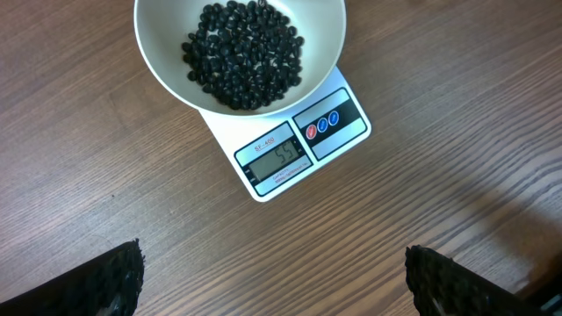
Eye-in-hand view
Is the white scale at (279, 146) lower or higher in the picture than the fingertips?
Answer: Higher.
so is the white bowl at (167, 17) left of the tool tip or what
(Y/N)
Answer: Y.
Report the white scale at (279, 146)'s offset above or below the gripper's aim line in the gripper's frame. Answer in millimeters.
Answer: 49 mm down.
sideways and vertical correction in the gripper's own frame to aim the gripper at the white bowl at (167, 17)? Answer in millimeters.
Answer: 103 mm left / 74 mm up.
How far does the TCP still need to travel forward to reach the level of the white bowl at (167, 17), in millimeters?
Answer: Approximately 214 mm.
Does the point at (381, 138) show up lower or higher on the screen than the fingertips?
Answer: Higher.
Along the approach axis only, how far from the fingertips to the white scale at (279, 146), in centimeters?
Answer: Approximately 20.8 cm.
